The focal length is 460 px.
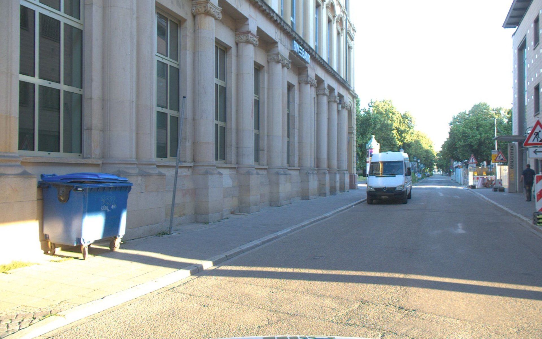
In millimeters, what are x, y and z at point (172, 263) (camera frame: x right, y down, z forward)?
(-1751, 1563, 7726)

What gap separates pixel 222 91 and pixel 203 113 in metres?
2.96

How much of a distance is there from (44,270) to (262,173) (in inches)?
459

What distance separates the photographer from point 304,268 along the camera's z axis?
7.51 meters

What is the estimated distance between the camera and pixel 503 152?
33.2 m

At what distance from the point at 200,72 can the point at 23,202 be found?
273 inches

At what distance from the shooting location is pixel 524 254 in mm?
8704

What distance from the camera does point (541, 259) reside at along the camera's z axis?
8.33 metres

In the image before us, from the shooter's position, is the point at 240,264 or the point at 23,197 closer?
the point at 23,197

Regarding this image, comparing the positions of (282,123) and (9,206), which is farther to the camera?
(282,123)

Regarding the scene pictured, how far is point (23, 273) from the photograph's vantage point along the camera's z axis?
655cm

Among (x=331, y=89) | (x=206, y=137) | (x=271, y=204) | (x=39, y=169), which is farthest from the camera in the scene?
(x=331, y=89)

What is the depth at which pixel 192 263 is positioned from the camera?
7856 mm

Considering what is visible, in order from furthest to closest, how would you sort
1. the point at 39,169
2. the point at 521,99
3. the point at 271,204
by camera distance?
the point at 521,99 → the point at 271,204 → the point at 39,169

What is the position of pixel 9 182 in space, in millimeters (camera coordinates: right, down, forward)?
(-3901, 215, 6692)

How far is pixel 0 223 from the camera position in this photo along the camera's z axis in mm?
6558

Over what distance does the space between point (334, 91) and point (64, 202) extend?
23105mm

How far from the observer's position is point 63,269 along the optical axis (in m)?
6.91

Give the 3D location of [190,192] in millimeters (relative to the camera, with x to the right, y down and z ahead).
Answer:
(-2321, 675, 12429)

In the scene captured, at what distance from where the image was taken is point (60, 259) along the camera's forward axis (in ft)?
25.0

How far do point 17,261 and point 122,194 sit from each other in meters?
2.01

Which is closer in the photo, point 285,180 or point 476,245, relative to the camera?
point 476,245

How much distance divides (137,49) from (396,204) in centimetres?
1497
